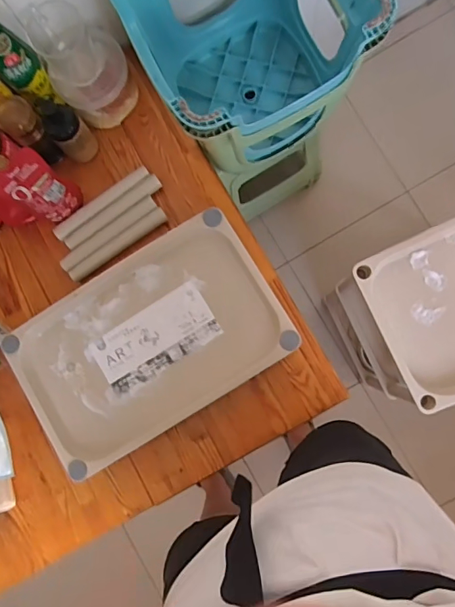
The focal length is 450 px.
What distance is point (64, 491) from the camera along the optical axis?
79.8cm

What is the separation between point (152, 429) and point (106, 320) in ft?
0.68

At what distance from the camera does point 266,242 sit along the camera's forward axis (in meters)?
1.34

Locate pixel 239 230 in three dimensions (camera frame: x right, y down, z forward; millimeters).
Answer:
(21, -128, 802)

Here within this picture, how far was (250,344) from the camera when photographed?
75.6 centimetres

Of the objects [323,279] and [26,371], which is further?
[323,279]

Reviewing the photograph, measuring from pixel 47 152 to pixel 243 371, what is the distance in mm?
529

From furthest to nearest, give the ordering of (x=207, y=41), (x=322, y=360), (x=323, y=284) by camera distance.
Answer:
(x=323, y=284) → (x=207, y=41) → (x=322, y=360)

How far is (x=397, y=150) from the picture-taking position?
1452 mm

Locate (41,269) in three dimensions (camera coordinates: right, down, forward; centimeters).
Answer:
(-34.9, -6.2, 85.5)

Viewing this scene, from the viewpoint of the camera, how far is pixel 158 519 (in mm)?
1277

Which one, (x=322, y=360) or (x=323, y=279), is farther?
(x=323, y=279)

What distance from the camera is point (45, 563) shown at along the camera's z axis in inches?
31.02

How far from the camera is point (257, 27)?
0.95m

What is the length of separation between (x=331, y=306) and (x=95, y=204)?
26.55 inches

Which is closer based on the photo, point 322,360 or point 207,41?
point 322,360

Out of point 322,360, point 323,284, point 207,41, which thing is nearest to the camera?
point 322,360

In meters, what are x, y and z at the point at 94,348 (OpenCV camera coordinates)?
(-0.234, 0.080, 0.797)

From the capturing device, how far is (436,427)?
1150 mm

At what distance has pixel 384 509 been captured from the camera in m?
0.39

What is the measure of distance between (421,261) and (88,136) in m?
0.64

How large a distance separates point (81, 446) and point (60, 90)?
0.61 metres

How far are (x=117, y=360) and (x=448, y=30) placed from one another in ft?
4.61
